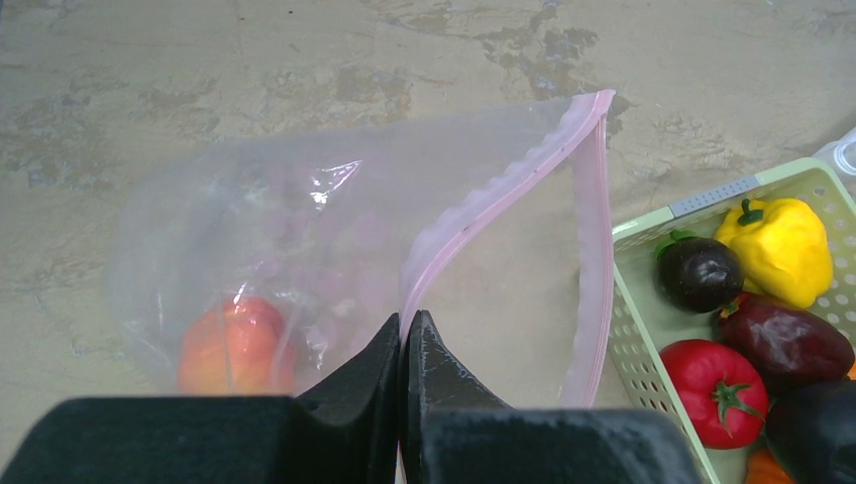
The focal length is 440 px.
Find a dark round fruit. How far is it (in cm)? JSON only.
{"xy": [700, 272], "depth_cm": 33.8}
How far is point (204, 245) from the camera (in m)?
0.375
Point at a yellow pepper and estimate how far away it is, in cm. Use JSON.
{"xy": [774, 232], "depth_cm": 33.9}
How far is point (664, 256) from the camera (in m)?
0.362
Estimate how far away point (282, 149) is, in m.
0.404
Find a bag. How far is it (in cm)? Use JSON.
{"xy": [293, 236], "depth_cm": 38.0}
